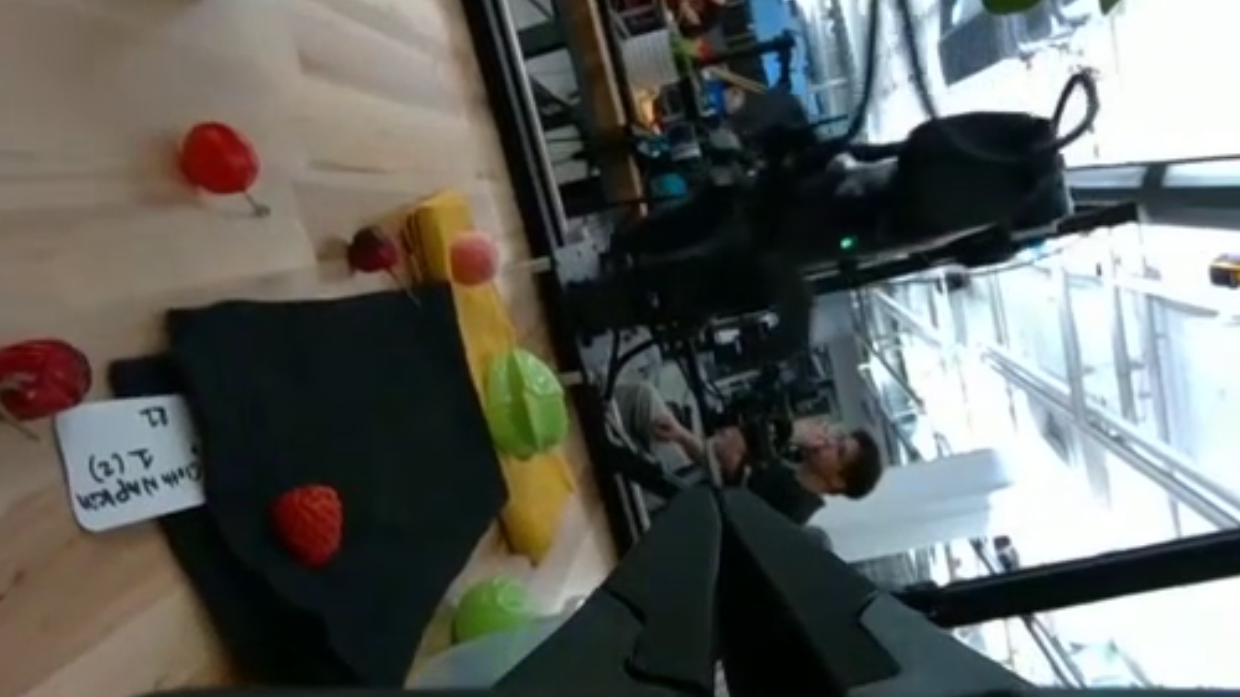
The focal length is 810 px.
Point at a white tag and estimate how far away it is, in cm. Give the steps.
Position in the image: (130, 440)
Opposite edges: (65, 474), (196, 445)
Apparent span = √((196 − 65)² + (474 − 445)²) = 134 px
True span ≈ 4.1 cm
Distance = focal length × true span ÷ apparent span = 810 × 4.1 ÷ 134 = 24.8 cm
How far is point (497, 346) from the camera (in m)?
0.560
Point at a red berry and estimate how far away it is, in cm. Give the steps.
Position in the image: (311, 504)
Opposite edges: (307, 487), (307, 566)
Apparent span = 566 − 487 = 79 px
True span ≈ 2.8 cm
Distance = focal length × true span ÷ apparent span = 810 × 2.8 ÷ 79 = 28.7 cm
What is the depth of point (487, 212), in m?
0.634
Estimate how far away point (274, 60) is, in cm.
36.5
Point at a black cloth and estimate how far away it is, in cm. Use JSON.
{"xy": [328, 385], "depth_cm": 33.7}
